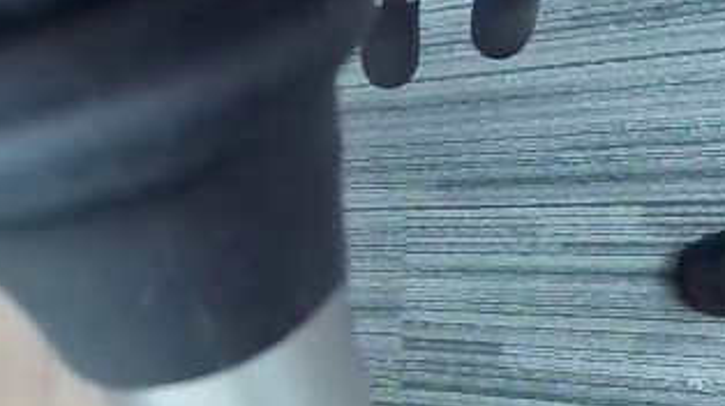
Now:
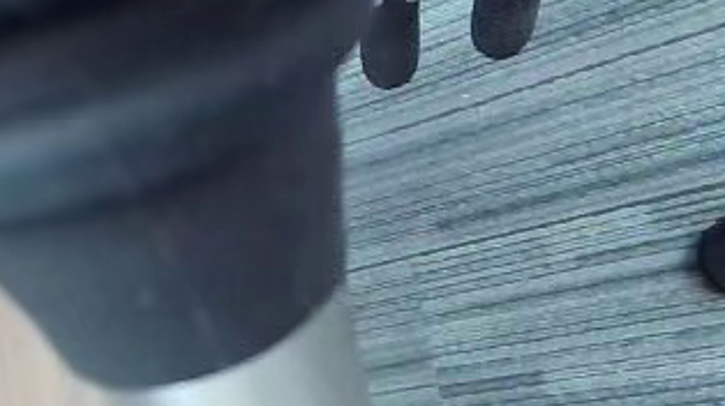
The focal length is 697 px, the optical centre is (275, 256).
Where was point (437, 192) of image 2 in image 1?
[443, 151]
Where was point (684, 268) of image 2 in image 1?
[661, 275]
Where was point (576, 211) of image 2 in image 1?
[573, 198]
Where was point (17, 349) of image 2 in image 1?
hidden
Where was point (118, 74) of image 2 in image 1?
on the gripper
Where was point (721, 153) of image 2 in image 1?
out of view
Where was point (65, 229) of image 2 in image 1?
on the gripper
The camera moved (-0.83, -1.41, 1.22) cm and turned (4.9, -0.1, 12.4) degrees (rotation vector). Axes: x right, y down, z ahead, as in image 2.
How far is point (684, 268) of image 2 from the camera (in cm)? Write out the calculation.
In image 1: (661, 275)
Lens distortion: small
Without the rotation = (661, 275) rotated by (-4.9, 0.1, -12.4) degrees = (664, 251)
Disparity in x = 664 − 684 = -20 px
Pixels from centre = 664 − 275 = 389 px
Depth = (focal length × move right − pixels from centre × move ahead) ÷ disparity = (697 × (-0.83) − 389 × 1.22) ÷ (-20) = (-578.51 − 474.58) ÷ (-20) = -1053.09 ÷ (-20) = 52.7 cm
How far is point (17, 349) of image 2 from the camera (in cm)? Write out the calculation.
In image 1: hidden, so can't triangulate
Estimated depth ≈ 71.7 cm
